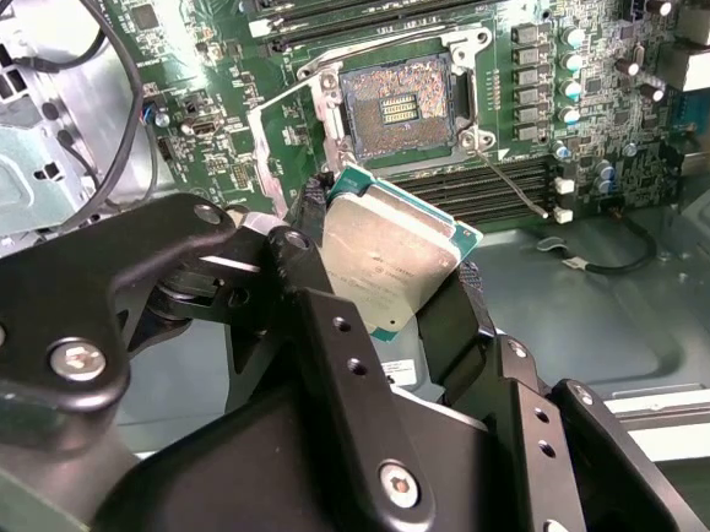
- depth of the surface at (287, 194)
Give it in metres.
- ~0.306 m
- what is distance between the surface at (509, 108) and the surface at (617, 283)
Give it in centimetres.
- ~11.3 cm
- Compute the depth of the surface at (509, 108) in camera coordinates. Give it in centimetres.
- ~27.2 cm
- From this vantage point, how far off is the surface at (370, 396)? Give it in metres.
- ~0.076 m
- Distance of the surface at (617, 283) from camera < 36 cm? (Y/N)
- Y
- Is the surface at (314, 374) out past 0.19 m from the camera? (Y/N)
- N
